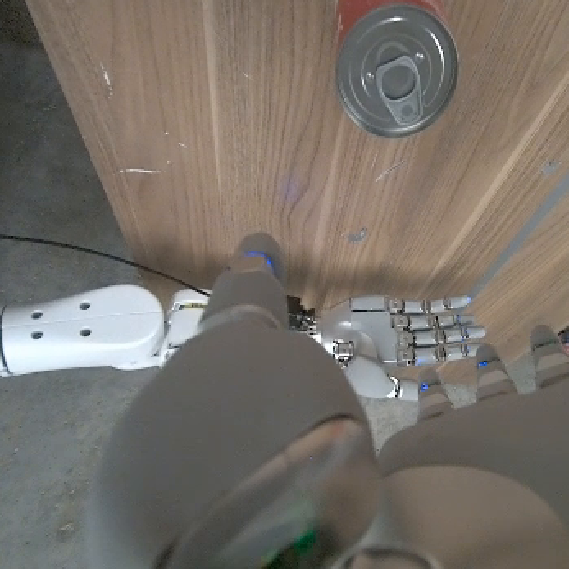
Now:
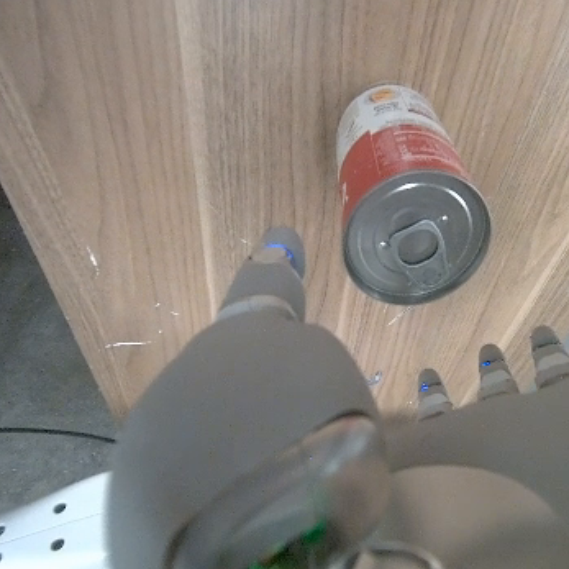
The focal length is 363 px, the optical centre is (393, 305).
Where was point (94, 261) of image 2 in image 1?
[107, 80]
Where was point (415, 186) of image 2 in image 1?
[399, 20]
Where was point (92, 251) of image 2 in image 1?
[106, 69]
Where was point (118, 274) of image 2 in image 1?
[130, 97]
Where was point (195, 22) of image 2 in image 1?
out of view
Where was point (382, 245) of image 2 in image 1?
[369, 76]
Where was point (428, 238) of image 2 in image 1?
[407, 75]
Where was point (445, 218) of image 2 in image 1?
[421, 57]
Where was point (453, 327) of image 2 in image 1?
[433, 191]
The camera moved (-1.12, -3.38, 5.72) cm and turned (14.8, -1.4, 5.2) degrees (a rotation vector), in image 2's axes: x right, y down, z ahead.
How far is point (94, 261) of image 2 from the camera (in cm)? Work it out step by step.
Match in image 1: (107, 80)
Lens distortion: small, but non-square pixels can throw off triangulation
Depth by eye ≈ 26.0 cm
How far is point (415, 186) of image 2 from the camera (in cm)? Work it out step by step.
Match in image 1: (399, 20)
Lens distortion: small, but non-square pixels can throw off triangulation
Depth by eye ≈ 14.5 cm
